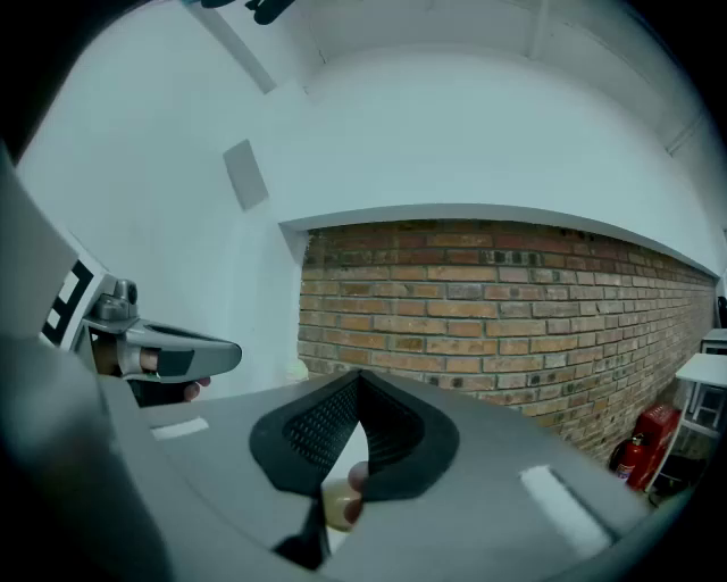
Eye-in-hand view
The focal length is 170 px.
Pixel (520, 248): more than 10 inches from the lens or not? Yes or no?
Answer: yes
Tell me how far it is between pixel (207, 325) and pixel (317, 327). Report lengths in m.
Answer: Around 0.392 meters.
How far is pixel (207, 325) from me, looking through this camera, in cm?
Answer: Close to 45.2 centimeters.
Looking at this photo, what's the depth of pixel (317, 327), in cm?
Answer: Its depth is about 62.6 centimeters.
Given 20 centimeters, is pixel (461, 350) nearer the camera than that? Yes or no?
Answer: no
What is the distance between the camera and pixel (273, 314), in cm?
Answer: Estimated at 54.9 centimeters.
